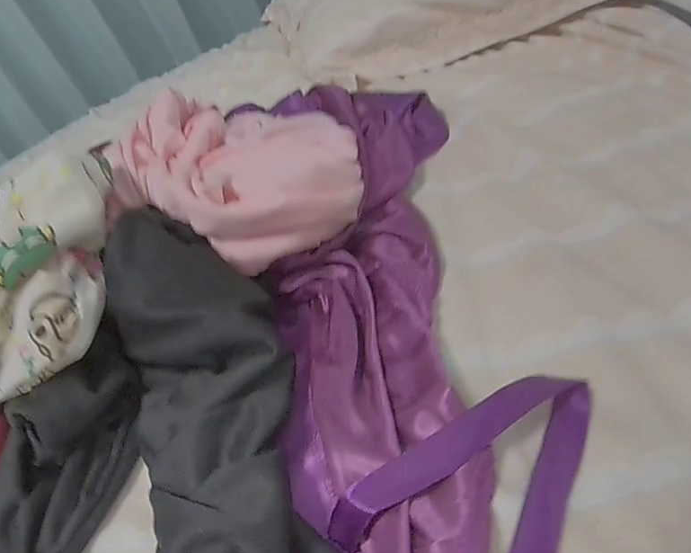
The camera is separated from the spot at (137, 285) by 23.4 centimetres.
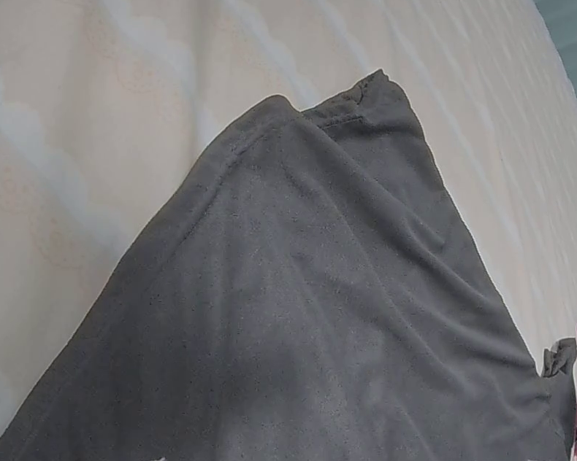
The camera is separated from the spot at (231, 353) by 16.4 centimetres.
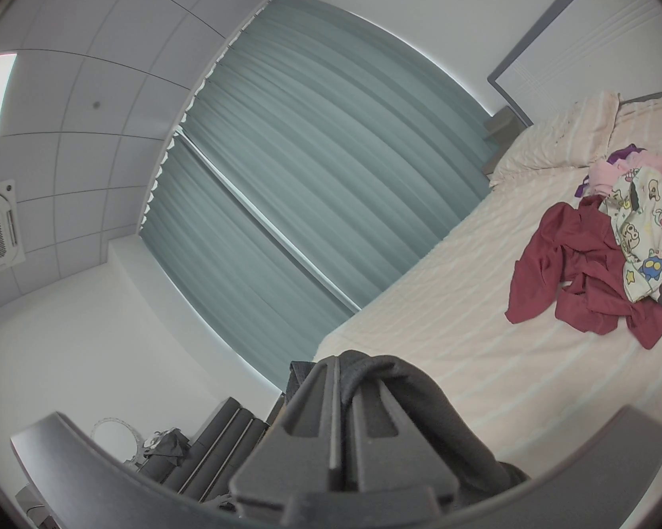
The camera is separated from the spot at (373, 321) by 105.5 centimetres.
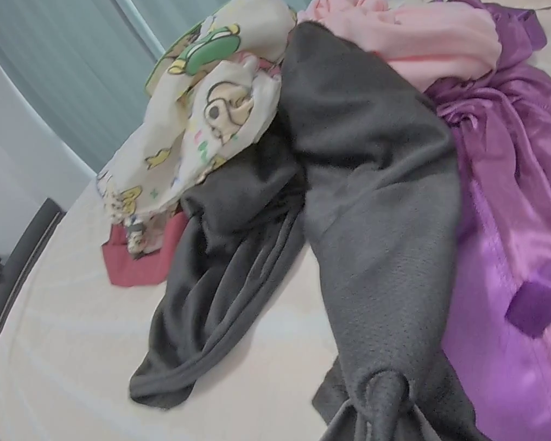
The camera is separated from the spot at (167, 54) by 25.2 centimetres.
